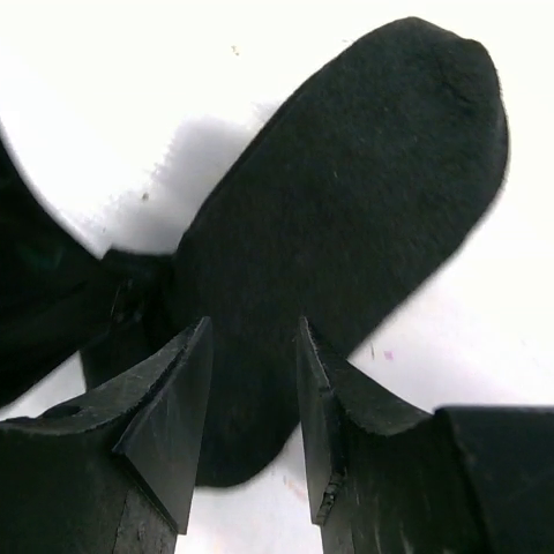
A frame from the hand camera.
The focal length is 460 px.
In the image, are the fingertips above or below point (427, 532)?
above
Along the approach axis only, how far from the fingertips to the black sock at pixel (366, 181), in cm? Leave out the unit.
6.6
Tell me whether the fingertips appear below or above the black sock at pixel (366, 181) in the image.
below
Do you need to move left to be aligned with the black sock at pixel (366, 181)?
no
